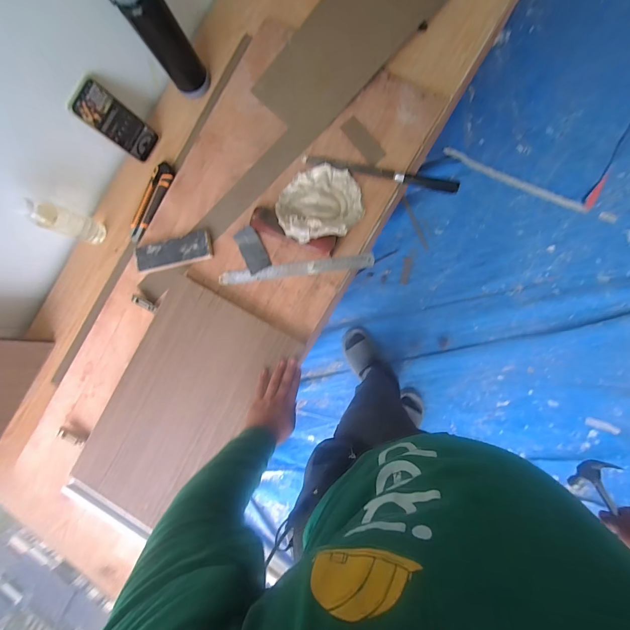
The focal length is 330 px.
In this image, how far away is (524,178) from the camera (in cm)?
123.9

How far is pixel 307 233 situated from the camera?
2.196 feet

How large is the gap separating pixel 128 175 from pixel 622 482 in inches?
69.33

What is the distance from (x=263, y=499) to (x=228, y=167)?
122.7 cm

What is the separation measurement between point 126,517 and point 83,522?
114 mm

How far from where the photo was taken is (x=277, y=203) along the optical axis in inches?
27.96

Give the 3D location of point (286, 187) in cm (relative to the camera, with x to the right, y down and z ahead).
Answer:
(-6.2, -27.7, 71.5)

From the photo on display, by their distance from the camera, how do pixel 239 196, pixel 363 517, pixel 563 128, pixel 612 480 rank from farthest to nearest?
pixel 563 128 → pixel 612 480 → pixel 239 196 → pixel 363 517

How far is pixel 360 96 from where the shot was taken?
2.327 feet

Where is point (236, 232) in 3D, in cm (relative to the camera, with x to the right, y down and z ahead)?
(-17.4, -18.2, 72.8)

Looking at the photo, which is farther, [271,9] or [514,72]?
[514,72]

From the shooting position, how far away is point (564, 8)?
1.23 m

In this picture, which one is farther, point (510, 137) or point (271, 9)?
point (510, 137)

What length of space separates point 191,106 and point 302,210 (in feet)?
1.24

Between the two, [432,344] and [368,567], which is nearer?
[368,567]

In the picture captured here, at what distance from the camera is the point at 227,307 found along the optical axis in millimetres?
701

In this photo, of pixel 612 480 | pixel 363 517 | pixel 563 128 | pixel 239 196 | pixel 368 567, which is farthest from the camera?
pixel 563 128

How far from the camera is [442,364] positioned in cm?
125.2

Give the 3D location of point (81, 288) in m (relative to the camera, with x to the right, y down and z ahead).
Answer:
(-0.548, -0.063, 0.771)

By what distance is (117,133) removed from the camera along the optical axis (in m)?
0.71

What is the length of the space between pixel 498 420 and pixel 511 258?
60.5 centimetres

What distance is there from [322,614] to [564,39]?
1.85m

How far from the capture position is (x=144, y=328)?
2.441ft
